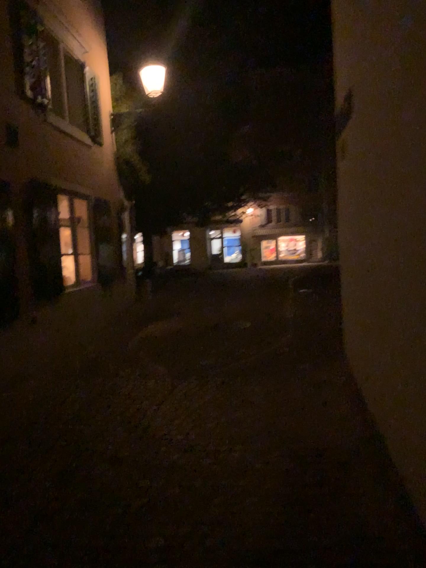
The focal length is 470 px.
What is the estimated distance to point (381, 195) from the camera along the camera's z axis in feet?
9.43

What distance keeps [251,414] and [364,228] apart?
1.74m

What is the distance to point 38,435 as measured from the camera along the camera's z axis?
3.77 m

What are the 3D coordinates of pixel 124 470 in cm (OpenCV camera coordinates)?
(-58, 128, 315)

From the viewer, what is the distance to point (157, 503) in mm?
2744

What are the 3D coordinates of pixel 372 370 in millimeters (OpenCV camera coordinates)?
(1154, 666, 3412)

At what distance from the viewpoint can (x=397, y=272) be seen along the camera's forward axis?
2.48 metres

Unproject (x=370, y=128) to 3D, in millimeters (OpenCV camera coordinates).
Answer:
(1048, -986, 3141)

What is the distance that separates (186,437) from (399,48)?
113 inches

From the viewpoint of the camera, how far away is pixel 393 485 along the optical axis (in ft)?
8.87

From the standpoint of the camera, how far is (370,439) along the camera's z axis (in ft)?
10.7

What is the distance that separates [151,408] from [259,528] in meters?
1.98

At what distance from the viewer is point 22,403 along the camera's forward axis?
4.44 metres

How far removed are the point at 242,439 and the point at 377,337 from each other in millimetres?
1212

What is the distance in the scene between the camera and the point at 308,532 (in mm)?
2371

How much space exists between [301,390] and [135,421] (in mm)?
1531

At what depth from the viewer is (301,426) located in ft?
11.8
